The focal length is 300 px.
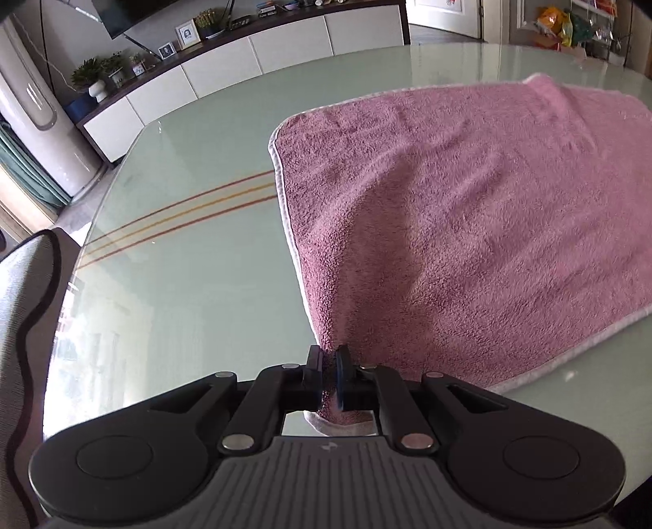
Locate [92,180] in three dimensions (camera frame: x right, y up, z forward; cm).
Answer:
(-151.3, 66.0, 144.8)

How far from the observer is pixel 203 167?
0.33m

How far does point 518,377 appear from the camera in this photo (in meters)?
0.14

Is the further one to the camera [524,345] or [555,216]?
[555,216]

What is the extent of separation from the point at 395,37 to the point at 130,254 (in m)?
1.55

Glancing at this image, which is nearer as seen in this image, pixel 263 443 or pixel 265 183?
pixel 263 443

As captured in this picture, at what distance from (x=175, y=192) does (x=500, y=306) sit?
34.3 cm

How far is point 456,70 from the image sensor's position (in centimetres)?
34.4

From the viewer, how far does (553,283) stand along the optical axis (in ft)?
0.51

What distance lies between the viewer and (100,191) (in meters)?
1.41

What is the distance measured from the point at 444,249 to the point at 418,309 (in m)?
0.04

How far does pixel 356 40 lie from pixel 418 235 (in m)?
1.48

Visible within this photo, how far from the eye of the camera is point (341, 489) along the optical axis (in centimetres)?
4.9

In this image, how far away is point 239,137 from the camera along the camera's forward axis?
0.34 metres

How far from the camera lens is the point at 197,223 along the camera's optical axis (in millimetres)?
277

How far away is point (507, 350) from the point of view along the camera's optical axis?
0.15 meters

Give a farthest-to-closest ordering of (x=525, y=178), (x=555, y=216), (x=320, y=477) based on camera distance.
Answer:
(x=525, y=178), (x=555, y=216), (x=320, y=477)

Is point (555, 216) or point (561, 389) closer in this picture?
point (561, 389)

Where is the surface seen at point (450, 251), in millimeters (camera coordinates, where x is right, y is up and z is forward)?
(78, 21, 185)

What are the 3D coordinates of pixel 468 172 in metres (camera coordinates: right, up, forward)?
(0.112, 0.089, 0.216)

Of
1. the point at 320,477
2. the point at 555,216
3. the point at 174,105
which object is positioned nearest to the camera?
the point at 320,477

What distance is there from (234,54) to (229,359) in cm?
152.8

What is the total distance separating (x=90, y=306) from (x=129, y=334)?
0.09 meters
